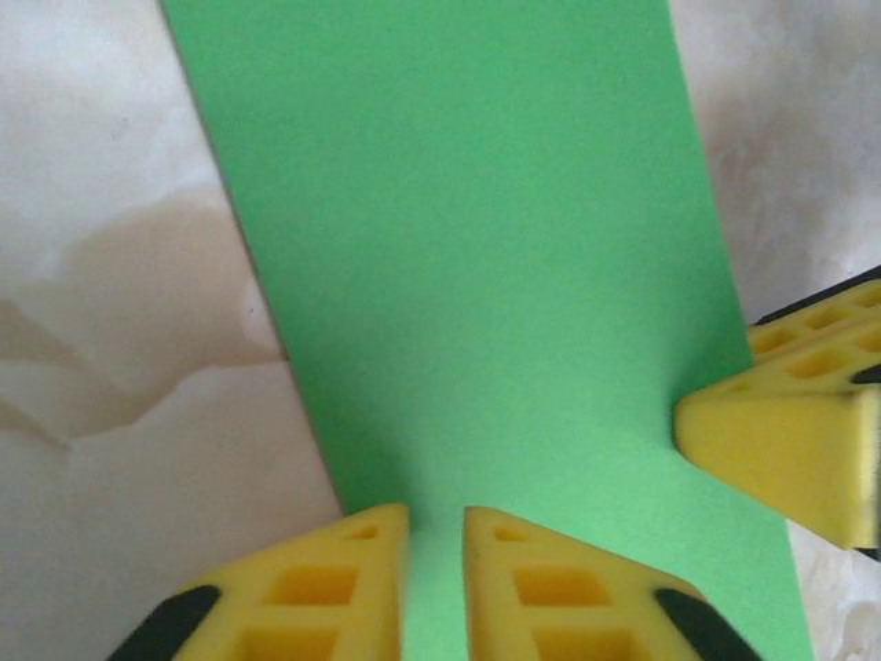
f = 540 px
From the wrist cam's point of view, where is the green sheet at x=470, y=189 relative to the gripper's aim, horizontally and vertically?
0.6 cm right, 5.2 cm up

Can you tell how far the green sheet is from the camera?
approx. 10.2 cm

